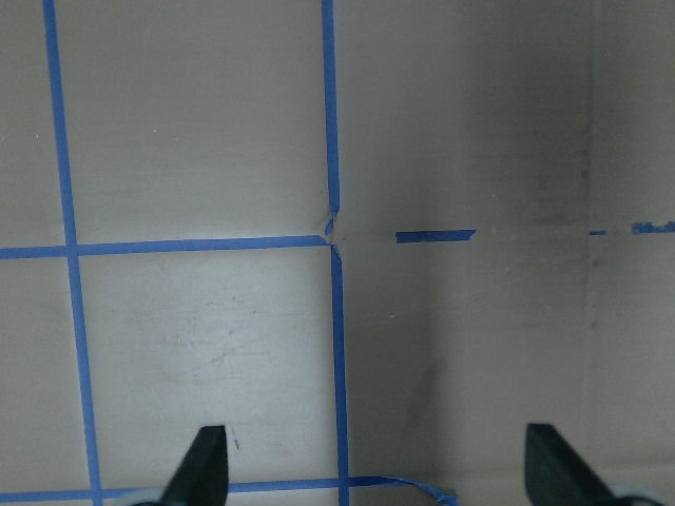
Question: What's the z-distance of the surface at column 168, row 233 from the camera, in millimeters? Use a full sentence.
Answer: The estimated depth of the surface at column 168, row 233 from the camera is 449 mm.

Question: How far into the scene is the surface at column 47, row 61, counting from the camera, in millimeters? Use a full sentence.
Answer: The surface at column 47, row 61 lies at roughly 427 mm from the camera.

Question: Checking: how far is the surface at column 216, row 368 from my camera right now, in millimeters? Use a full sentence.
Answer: From where the picture was taken, the surface at column 216, row 368 is about 466 mm away.

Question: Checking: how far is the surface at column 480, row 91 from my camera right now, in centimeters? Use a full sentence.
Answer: Measured from the camera, the surface at column 480, row 91 is 44.2 cm away.

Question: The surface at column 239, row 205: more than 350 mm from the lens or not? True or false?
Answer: true

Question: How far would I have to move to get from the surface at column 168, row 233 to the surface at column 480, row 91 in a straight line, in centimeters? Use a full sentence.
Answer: The vector from the surface at column 168, row 233 to the surface at column 480, row 91 has a length of 31.3 cm.

